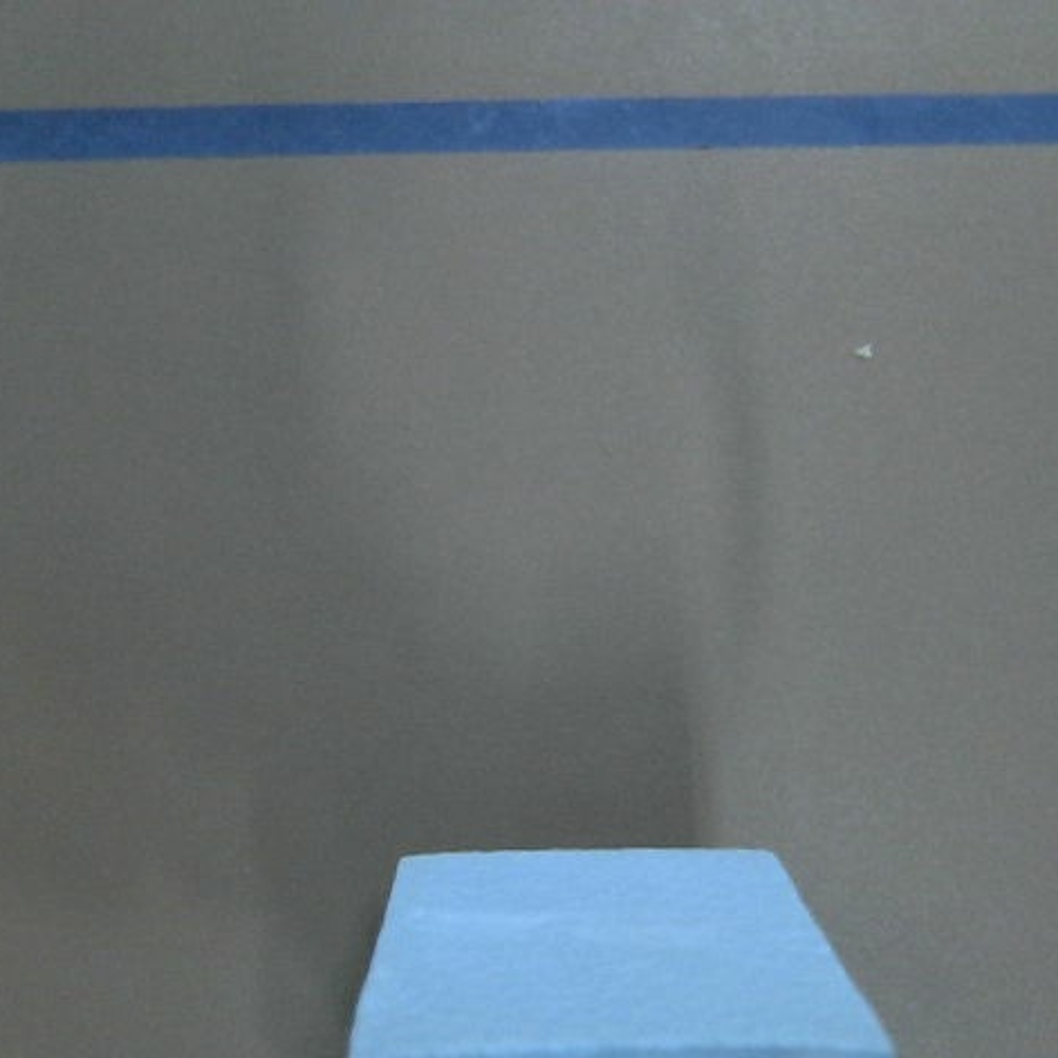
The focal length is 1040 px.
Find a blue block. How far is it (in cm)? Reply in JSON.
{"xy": [680, 962], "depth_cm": 13.2}
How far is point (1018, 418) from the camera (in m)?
0.197
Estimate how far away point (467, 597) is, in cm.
19.5
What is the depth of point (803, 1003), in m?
0.124
